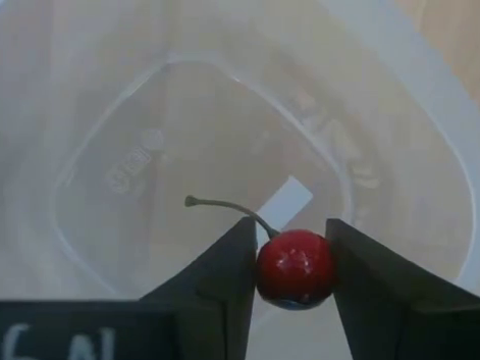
Ranked by vertical place in the image, with rank 1 nearest the top edge, which of the stem at [193, 200] or the dark cherry at [297, 269] has the lower-numbered rank?
(1) the stem
(2) the dark cherry
=> (1)
Taking error as where the robot ended minus where it should be, in image x increasing rightward: if it should be at the white strip at [291, 197] but ended at the stem at [193, 200], is the error negative or positive?
(1) negative
(2) positive
=> (1)
To get the stem at [193, 200] sliding toward the white strip at [291, 197], which side of it do I hit, right or left, camera view?
(1) left
(2) right
=> (1)
